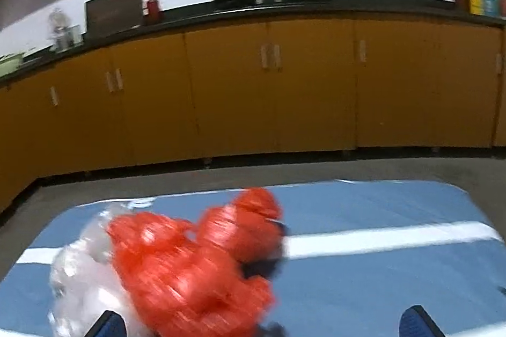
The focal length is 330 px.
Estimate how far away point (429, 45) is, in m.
1.245
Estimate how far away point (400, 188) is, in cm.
38.3
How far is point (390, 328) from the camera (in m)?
0.219
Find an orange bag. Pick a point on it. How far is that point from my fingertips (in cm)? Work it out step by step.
Where the fingertips would meet: pixel (266, 309), depth ~ 12.9 cm
Orange bag: pixel (242, 227), depth ~ 25.5 cm
Ahead = object depth - fingertip depth = 25.5 - 12.9 = 12.6 cm
Right of the fingertips ~ -1.8 cm
Down from the fingertips ~ -2.9 cm
Distance = sqrt(ahead**2 + right**2 + down**2) = sqrt(12.6**2 + (-1.8)**2 + (-2.9)**2) = 13.1 cm
